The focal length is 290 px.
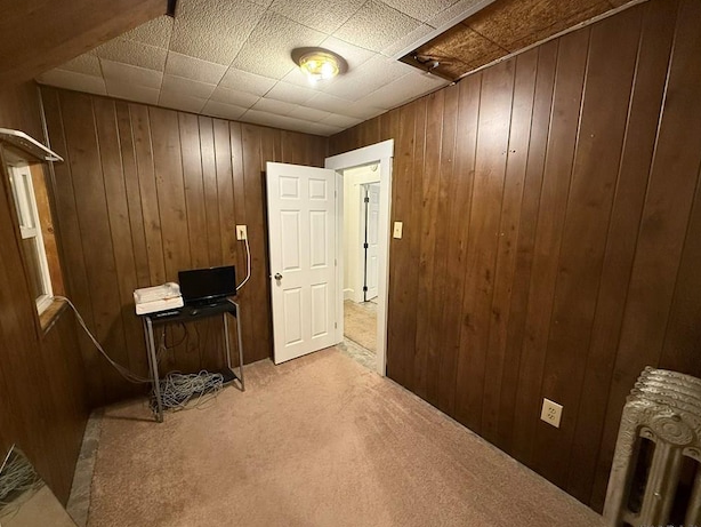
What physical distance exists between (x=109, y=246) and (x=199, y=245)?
595 mm

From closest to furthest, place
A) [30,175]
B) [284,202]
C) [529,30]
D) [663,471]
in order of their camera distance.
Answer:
[663,471]
[529,30]
[30,175]
[284,202]

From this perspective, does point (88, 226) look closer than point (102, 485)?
No

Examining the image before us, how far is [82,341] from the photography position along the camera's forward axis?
6.78 feet

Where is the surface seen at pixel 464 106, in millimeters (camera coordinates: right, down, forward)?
(704, -972, 1814)

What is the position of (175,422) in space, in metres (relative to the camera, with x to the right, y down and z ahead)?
(-1.25, 1.14, 2.03)

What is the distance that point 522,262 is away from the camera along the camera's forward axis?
162 centimetres

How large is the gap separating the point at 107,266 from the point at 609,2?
316 centimetres

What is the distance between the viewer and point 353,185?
450 cm

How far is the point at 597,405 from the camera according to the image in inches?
55.2

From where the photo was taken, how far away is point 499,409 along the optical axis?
5.87ft

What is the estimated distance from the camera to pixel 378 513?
141cm

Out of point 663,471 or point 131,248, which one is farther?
point 131,248

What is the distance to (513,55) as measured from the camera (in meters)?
1.56

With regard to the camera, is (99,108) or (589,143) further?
(99,108)

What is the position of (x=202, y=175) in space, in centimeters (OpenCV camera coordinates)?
(-123, -73, 239)

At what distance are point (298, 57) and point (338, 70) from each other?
0.23m

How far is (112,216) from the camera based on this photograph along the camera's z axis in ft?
6.84

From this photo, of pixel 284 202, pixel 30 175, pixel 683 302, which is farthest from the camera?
pixel 284 202

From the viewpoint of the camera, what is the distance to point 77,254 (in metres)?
2.00

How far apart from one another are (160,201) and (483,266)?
7.89 ft

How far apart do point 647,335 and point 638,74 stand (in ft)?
3.53

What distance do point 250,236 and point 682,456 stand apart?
2814 millimetres
